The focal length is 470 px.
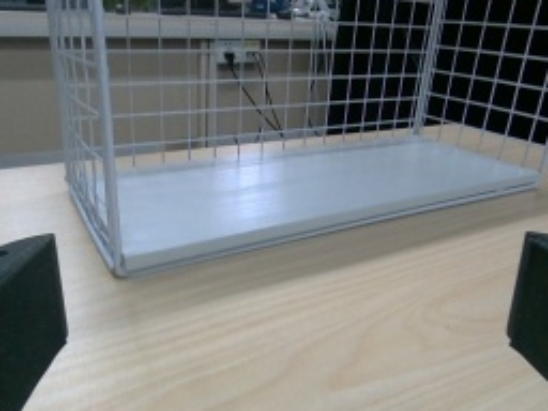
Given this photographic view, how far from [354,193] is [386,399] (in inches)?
8.61

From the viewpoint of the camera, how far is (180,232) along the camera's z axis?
30.6 centimetres

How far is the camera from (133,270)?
264 mm

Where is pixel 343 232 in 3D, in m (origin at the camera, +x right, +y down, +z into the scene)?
(0.049, 0.019, 0.336)

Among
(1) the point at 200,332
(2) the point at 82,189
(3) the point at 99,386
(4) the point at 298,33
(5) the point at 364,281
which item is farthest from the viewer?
(4) the point at 298,33

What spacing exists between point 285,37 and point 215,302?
170.7 cm

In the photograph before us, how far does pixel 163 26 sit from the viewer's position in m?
1.56

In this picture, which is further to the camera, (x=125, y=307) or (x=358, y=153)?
(x=358, y=153)

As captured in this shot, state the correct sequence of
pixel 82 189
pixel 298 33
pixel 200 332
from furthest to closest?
pixel 298 33
pixel 82 189
pixel 200 332

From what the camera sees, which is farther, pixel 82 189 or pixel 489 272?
pixel 82 189

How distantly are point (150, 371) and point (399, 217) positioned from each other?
0.771 ft

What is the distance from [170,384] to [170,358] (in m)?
0.02

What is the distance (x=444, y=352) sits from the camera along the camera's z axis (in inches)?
8.78

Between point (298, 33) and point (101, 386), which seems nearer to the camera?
point (101, 386)

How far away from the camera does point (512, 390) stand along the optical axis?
0.20m

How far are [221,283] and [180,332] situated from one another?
4.6cm

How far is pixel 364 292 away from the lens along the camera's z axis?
0.870ft

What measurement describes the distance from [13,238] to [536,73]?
1.15 m

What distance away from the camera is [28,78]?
137.6cm

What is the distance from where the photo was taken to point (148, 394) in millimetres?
185

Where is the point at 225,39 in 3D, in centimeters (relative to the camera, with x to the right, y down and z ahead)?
(-17.8, -60.6, 170.4)

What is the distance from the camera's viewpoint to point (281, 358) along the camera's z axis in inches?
8.29

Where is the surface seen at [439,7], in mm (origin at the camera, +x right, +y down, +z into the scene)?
(180, -215, 518)
